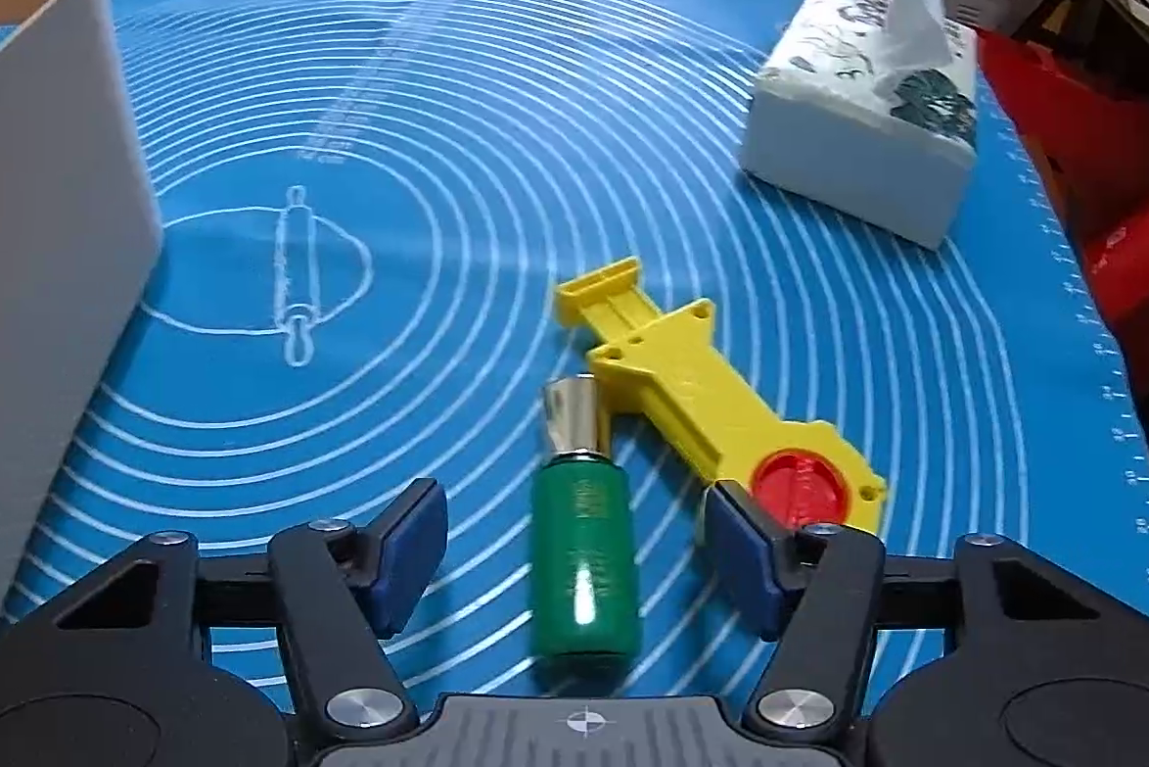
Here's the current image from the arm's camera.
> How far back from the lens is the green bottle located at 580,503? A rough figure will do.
17 centimetres
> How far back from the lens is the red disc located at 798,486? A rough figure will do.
17 centimetres
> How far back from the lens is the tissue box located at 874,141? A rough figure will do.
25 centimetres
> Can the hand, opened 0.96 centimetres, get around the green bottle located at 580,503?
Nope
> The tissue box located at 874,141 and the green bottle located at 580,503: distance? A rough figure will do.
17 centimetres
